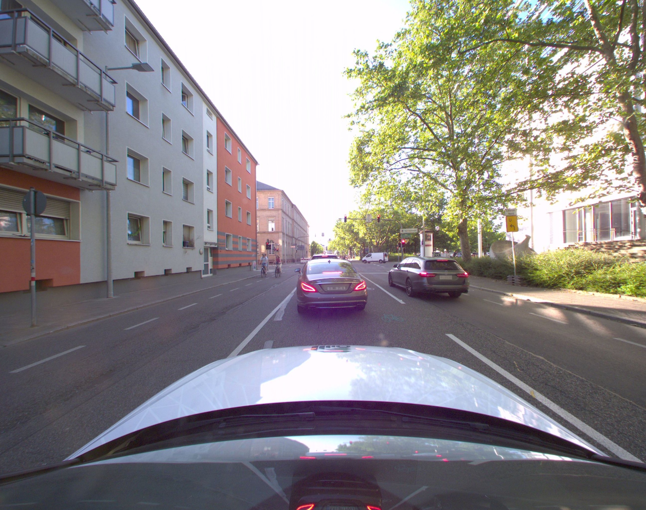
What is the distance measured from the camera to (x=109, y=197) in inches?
360

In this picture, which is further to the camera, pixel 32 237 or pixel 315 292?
pixel 32 237

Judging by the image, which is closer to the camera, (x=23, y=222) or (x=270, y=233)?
(x=23, y=222)

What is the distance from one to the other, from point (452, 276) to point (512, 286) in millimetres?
5017

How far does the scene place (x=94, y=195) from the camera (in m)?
8.77

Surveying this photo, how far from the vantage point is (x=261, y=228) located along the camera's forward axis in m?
44.8

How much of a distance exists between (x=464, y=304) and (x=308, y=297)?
16.4 ft

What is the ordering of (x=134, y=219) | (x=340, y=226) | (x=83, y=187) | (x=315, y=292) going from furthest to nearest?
(x=340, y=226), (x=134, y=219), (x=83, y=187), (x=315, y=292)

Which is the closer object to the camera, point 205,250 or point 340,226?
point 205,250

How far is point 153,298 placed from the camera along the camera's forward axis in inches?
365

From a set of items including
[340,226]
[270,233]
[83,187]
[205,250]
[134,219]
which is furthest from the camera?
[340,226]

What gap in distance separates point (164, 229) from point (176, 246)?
1045 mm

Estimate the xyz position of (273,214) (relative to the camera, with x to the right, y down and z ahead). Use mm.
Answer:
(-10037, -7108, 44726)

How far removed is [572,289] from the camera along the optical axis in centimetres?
876

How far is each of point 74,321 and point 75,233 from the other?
3.92 meters

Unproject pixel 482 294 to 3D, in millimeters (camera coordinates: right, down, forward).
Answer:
(6034, 1560, 9404)

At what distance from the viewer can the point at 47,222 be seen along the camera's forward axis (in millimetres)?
7682

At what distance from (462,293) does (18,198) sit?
13970mm

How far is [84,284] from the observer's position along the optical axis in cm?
855

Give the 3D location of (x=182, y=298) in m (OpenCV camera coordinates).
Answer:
(-5.79, 1.77, 9.63)

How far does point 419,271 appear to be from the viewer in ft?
26.8

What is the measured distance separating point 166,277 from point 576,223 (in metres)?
33.4

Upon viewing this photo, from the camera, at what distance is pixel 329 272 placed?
19.3 ft
